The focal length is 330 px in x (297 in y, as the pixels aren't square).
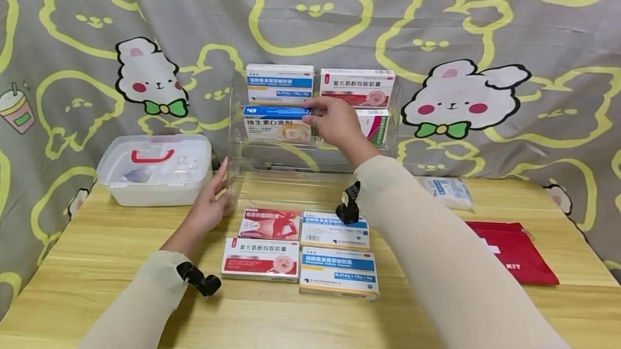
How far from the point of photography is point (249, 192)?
0.715 m

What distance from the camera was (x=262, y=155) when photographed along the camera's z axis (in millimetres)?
792

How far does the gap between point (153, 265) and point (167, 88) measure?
14.77 inches

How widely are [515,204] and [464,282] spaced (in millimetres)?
523

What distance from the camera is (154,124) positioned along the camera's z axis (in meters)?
0.704

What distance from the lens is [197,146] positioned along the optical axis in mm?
688

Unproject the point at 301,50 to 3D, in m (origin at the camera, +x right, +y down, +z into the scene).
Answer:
(-0.015, -0.248, 0.579)

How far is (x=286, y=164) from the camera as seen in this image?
2.616 feet

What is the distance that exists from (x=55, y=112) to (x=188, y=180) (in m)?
0.288

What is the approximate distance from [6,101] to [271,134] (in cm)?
43.1

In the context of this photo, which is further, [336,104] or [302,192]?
[302,192]

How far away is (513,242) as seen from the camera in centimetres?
64.0

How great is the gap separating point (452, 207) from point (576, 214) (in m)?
0.231

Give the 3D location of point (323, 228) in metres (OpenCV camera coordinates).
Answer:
(0.023, 0.112, 0.642)

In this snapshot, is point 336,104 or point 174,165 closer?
point 336,104

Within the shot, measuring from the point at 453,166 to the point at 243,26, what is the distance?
53.8cm

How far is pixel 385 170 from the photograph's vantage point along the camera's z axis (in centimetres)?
42.0

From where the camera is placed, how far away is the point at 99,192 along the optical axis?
69.9 centimetres

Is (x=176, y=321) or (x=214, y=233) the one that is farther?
(x=214, y=233)

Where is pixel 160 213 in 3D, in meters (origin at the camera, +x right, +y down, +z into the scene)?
(-0.313, 0.091, 0.674)

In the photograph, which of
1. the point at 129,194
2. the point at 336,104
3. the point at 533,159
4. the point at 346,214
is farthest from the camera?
the point at 533,159

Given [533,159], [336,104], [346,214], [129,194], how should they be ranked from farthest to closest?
[533,159], [129,194], [336,104], [346,214]

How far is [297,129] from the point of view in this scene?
0.617m
